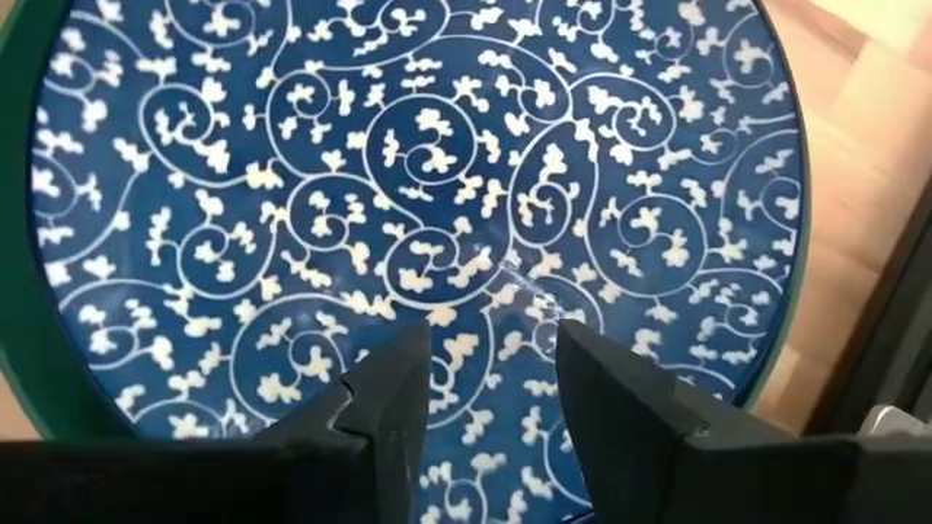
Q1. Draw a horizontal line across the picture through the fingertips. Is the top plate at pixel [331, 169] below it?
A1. no

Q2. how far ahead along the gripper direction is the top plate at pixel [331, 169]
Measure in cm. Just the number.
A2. 4.5

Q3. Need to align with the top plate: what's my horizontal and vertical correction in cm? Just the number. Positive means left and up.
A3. 5.0, 3.1

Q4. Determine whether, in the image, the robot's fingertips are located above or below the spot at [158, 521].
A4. above

